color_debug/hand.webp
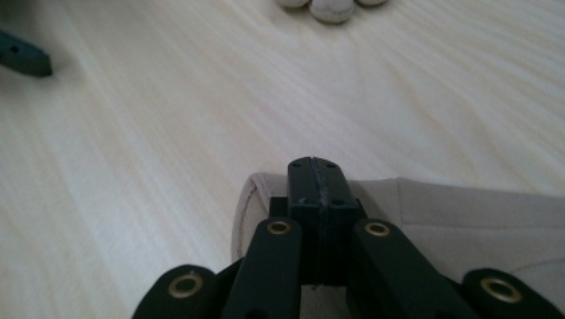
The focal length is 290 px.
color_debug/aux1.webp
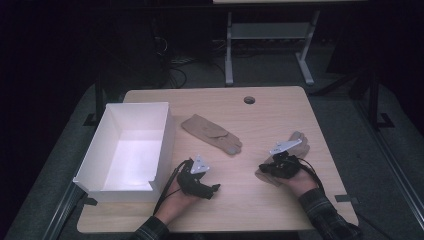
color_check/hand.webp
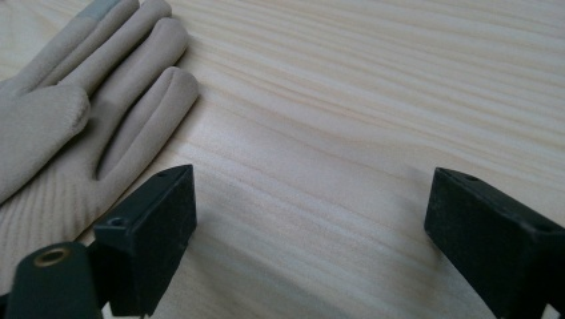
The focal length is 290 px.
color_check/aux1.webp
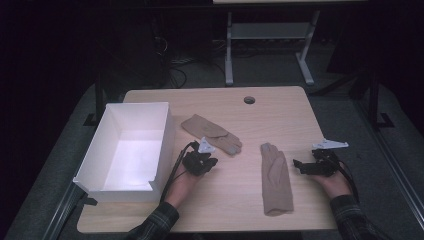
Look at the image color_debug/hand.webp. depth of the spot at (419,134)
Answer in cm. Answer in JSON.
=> {"value_cm": 12.4}
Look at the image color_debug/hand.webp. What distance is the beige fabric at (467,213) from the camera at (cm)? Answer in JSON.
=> {"value_cm": 9.0}
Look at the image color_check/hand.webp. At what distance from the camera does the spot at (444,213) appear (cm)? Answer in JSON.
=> {"value_cm": 7.9}
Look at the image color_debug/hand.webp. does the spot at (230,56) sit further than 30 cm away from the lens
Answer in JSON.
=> {"value": false}
